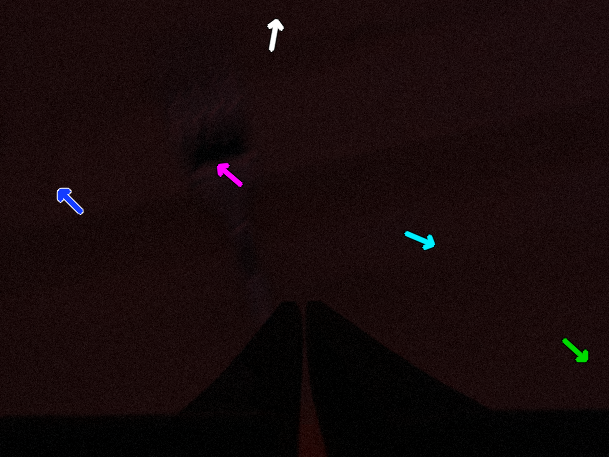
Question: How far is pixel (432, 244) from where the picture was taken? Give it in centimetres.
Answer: 18.7 centimeters

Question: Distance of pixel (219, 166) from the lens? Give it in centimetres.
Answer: 17.0 centimeters

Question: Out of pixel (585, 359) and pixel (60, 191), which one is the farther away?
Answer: Pixel (585, 359)

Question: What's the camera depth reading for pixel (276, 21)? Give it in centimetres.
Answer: 16.8 centimeters

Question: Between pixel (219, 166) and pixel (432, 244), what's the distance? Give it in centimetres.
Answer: 9.2 centimeters

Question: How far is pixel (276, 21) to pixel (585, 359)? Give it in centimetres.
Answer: 19.2 centimeters

